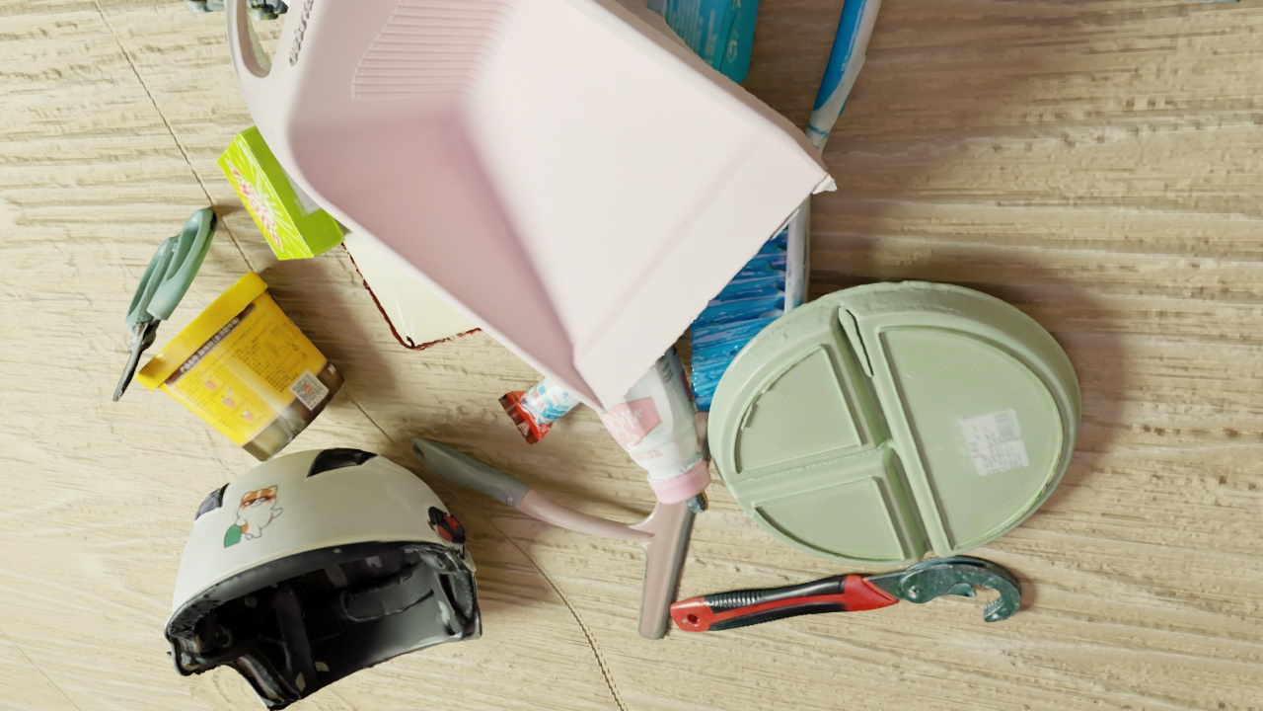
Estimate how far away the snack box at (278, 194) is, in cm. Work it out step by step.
Opposite edges: (228, 145), (322, 254)
True span: about 9.8 cm
Apparent span = sqrt((322 - 228)^2 + (254 - 145)^2) = 144 px
Focal length: about 910 px
Depth = focal length * true span / apparent span = 910 * 9.8 / 144 = 61.9 cm
